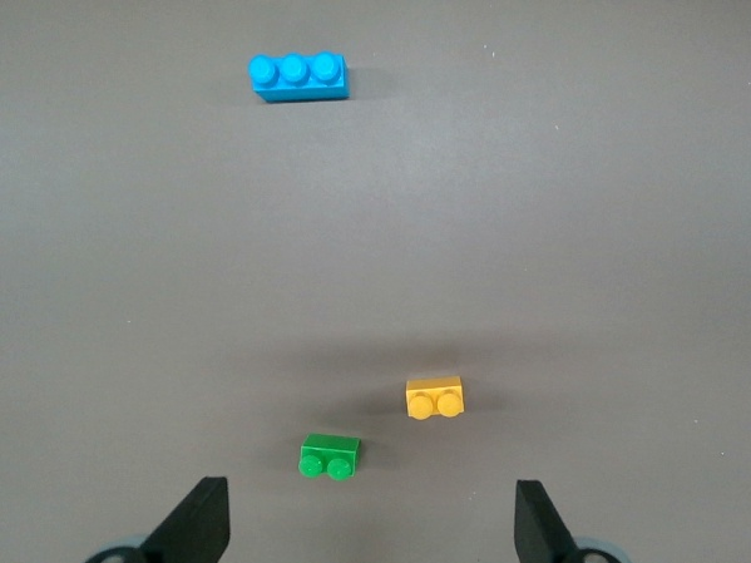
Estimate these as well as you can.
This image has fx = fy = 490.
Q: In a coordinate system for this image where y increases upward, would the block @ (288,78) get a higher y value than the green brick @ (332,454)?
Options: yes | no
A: yes
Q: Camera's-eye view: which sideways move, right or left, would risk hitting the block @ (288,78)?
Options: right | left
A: left
